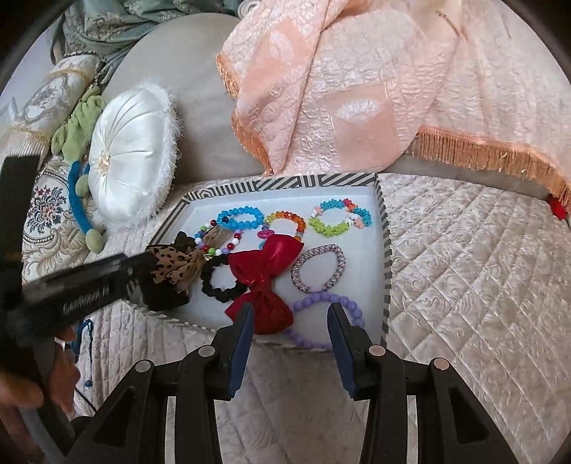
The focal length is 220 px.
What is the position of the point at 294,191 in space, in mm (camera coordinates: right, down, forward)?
(11, -91, 316)

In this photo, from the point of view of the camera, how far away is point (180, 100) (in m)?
0.368

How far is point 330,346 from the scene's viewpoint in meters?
0.178

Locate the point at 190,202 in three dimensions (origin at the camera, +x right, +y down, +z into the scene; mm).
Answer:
(-182, -95, 379)

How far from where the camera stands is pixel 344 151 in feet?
1.034

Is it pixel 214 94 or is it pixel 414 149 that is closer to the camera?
pixel 414 149

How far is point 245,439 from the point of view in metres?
0.133

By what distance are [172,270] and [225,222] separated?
104mm

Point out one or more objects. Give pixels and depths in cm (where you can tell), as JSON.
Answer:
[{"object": "red bow", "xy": [265, 281], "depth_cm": 21.6}, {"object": "leopard bow", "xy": [174, 263], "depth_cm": 23.9}, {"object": "grey hair tie", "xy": [319, 267]}]

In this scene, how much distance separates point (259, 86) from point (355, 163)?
202 mm

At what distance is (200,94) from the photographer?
0.356 meters

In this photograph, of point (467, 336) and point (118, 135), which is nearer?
point (467, 336)

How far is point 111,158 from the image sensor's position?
35.8cm

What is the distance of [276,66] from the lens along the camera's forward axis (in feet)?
0.828

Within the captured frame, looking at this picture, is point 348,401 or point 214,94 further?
point 214,94

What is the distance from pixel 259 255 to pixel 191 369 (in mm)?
173

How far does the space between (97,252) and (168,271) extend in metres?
0.422

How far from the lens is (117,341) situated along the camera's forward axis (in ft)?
0.758
